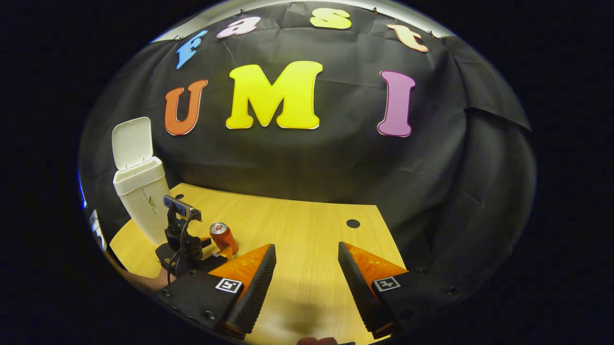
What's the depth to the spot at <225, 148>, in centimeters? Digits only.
55.5
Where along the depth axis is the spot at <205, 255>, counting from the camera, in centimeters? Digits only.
33.9
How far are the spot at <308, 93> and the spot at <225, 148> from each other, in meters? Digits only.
0.402
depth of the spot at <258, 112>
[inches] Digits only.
19.2
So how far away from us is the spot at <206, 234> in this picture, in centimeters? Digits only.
42.1
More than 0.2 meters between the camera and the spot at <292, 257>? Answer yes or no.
yes
